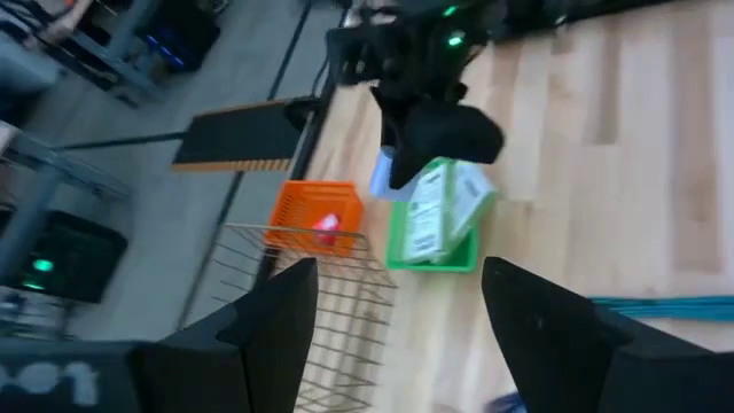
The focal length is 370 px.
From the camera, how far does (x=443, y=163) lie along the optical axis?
491 mm

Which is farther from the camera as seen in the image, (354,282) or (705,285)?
(354,282)

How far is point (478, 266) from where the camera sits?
0.471m

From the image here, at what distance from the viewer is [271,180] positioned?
1.988m

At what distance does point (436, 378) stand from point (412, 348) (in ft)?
0.150

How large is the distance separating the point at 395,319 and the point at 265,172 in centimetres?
170.3

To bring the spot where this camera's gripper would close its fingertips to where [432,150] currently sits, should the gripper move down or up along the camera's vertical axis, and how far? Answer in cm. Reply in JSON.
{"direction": "up", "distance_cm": 5.9}

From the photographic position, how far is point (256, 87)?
2508 mm

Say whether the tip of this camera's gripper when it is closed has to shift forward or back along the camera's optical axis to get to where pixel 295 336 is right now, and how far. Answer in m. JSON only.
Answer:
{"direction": "back", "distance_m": 0.025}

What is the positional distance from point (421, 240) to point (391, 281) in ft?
0.292

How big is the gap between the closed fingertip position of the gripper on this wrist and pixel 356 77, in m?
0.199

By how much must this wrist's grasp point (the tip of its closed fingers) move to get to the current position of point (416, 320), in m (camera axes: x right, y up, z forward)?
(0.051, -0.124, 0.371)

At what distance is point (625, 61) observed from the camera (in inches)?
19.33

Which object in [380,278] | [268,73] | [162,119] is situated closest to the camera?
[380,278]

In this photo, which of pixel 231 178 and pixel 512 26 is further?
pixel 231 178

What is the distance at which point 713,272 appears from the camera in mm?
358

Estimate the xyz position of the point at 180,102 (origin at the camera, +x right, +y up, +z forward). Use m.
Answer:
(-1.506, 0.858, 2.942)

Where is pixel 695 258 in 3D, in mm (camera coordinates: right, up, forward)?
(327, -49, 369)

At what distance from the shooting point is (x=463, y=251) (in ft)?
1.460

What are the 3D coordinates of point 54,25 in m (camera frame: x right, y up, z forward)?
(-2.083, 1.220, 2.434)

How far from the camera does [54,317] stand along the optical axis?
7.689 ft

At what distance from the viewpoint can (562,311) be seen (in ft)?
0.232

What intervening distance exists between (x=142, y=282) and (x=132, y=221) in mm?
572

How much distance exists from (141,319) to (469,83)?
2.160m

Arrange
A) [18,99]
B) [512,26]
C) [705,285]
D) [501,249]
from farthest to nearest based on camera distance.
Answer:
[18,99], [512,26], [501,249], [705,285]

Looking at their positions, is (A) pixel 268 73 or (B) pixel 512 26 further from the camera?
(A) pixel 268 73

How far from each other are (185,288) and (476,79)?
74.26 inches
